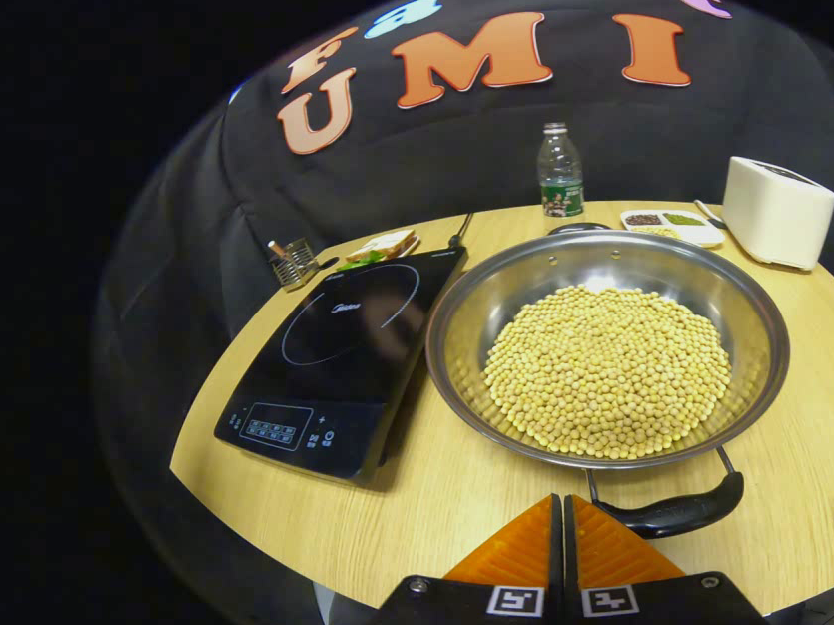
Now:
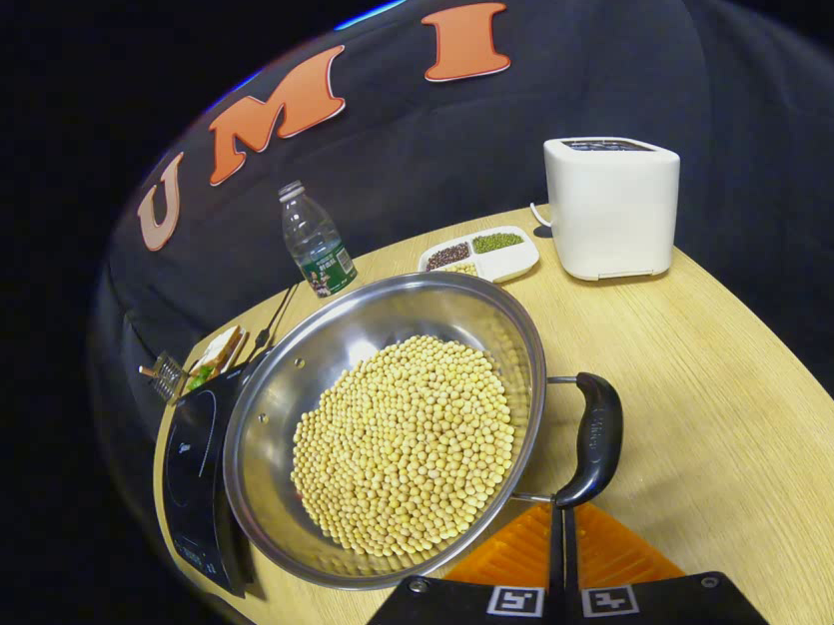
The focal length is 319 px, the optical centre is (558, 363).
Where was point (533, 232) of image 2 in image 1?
[708, 221]
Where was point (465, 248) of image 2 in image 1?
[658, 218]
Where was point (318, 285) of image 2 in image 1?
[557, 205]
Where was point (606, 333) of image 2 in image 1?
[778, 295]
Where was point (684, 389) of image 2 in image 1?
[826, 337]
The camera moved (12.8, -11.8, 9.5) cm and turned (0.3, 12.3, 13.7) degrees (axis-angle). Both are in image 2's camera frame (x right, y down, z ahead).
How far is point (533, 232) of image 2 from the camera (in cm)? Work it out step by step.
In image 1: (708, 221)
Lens distortion: too large to triangulate
Estimated depth ≈ 43.4 cm
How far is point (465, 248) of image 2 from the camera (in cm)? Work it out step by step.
In image 1: (658, 218)
Lens distortion: too large to triangulate
Estimated depth ≈ 40.3 cm
